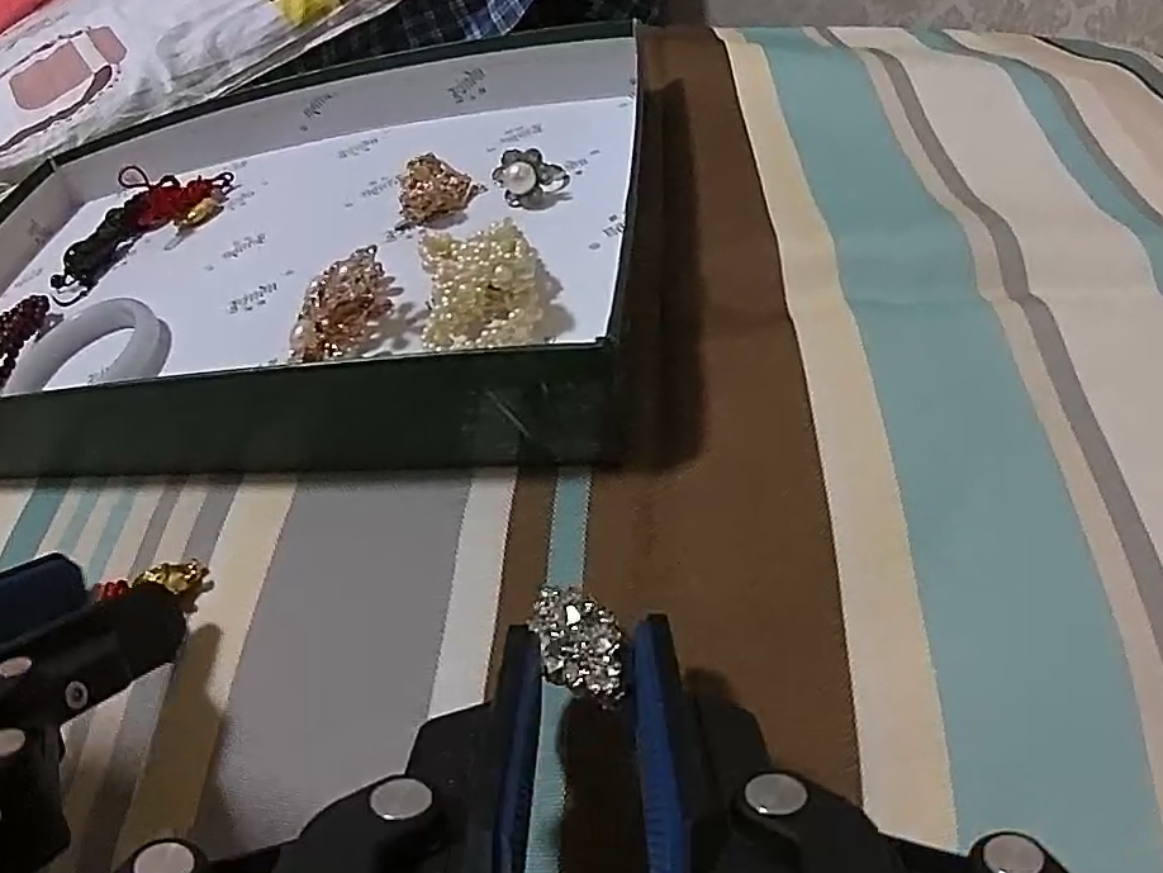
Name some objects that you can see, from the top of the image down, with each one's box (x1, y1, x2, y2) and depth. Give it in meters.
pearl bracelet: [421, 219, 546, 351]; 0.200 m
white jade bangle: [1, 298, 171, 395]; 0.229 m

